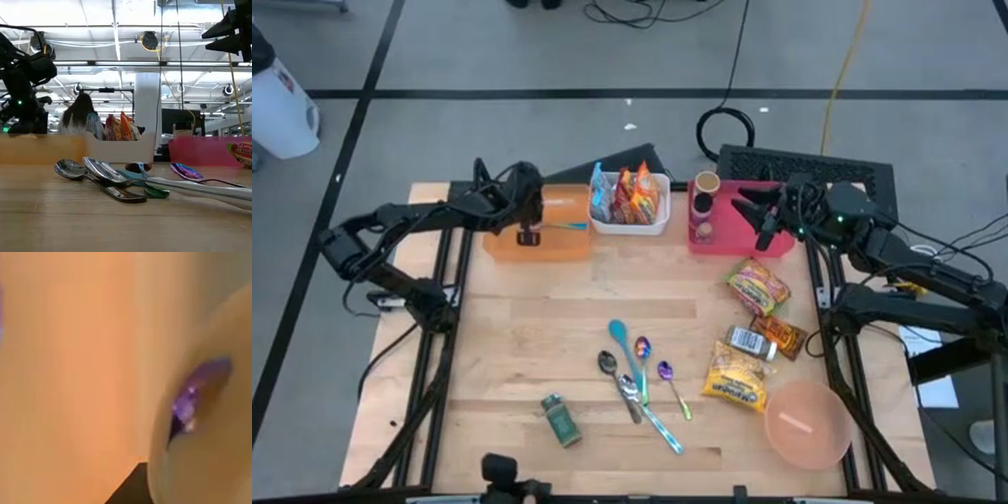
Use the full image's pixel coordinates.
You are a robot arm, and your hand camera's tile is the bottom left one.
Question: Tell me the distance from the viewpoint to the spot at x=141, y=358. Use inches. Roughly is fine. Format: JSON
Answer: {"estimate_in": 7}

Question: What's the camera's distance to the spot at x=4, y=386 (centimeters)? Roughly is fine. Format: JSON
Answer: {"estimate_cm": 14}

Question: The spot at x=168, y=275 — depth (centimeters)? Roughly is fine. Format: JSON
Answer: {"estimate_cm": 17}

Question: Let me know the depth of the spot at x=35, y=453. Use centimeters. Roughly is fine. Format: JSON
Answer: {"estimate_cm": 16}

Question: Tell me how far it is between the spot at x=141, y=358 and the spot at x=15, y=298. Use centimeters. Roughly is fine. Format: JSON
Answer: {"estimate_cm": 6}

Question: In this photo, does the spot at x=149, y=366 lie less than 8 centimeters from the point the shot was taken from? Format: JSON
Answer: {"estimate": false}

